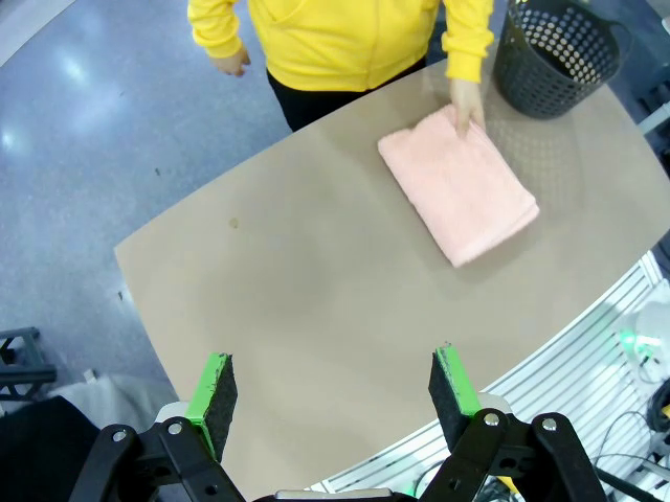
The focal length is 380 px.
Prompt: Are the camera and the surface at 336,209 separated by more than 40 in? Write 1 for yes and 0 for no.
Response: 0

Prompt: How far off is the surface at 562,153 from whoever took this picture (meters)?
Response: 0.687 m

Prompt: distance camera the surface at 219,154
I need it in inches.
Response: 65.9 in

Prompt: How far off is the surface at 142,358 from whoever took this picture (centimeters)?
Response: 153.2 cm

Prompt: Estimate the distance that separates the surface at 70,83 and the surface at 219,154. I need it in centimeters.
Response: 133.5 cm

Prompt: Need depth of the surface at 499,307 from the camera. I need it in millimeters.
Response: 644 mm

